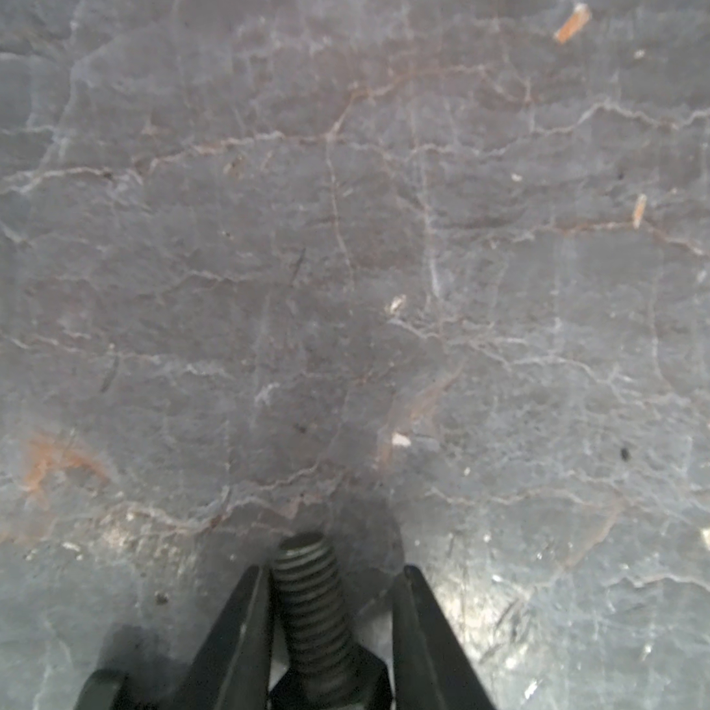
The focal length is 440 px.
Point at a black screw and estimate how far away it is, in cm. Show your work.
Location: (323, 646)
Endpoints: (283, 625), (347, 609)
Size in the image = √((347 - 283)² + (625 - 609)²) = 66 px
Physical size ≈ 1.3 cm
Depth = focal length · physical size / size in the image = 440 · 1.3 / 66 = 8.7 cm
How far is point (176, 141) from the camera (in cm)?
9.0
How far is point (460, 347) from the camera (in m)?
0.095
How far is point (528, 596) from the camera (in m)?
0.101
